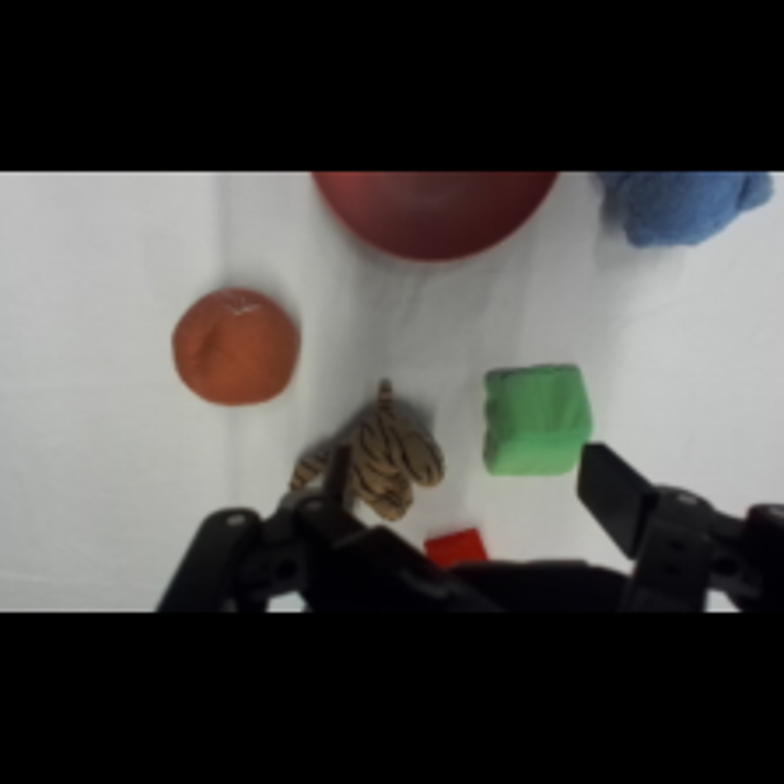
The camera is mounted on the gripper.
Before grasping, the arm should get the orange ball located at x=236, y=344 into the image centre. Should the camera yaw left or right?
left
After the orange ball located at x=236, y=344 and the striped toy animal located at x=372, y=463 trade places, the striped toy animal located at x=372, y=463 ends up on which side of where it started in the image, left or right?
left
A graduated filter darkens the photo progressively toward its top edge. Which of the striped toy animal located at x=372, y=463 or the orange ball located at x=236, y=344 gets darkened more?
the orange ball
